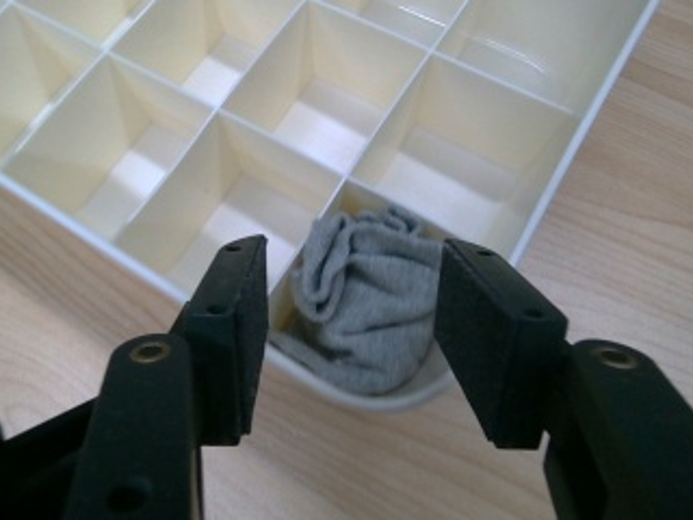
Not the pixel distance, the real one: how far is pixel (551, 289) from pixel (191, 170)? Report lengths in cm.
15.5cm.

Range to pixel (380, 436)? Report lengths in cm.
18.5cm.

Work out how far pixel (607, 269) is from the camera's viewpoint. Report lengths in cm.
20.6cm.

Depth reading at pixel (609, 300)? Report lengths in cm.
20.3cm.

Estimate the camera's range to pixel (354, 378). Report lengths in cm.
16.1cm.

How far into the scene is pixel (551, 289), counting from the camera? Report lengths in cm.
20.3cm.

